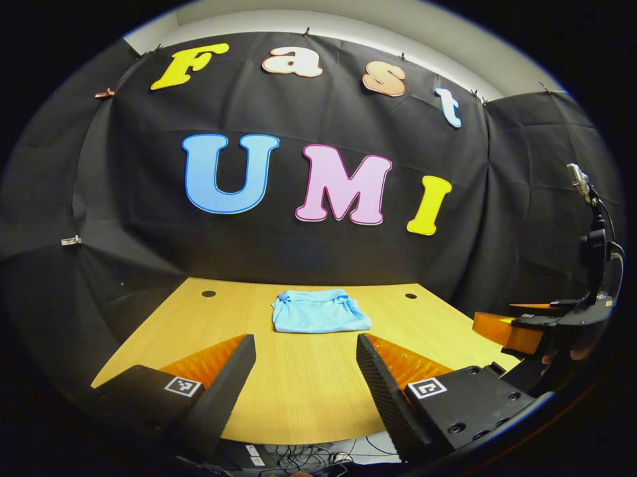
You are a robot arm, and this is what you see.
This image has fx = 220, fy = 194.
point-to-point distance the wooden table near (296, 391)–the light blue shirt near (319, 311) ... 356 mm
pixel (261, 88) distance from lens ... 558 mm
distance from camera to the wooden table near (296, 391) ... 317 mm
